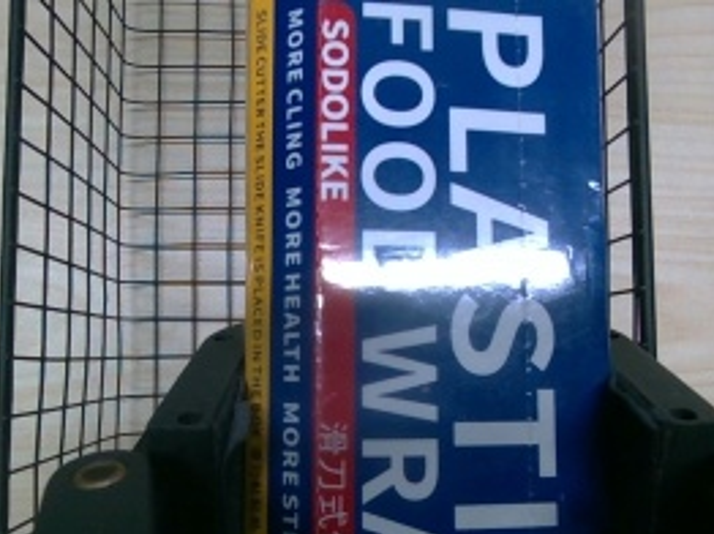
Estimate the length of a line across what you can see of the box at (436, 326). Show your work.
Actual size ≈ 4.3 cm
Endpoints: (249, 326), (606, 326)
Apparent size = 606 - 249 = 357 px
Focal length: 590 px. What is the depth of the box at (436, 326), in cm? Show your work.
Depth = focal length × actual size / apparent size = 590 × 4.3 / 357 = 7.1 cm
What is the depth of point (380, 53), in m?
0.070
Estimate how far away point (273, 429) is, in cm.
6.7
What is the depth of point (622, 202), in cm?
22.0
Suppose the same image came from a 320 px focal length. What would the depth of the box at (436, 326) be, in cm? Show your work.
Depth = focal length × actual size / apparent size = 320 × 4.3 / 357 = 3.9 cm
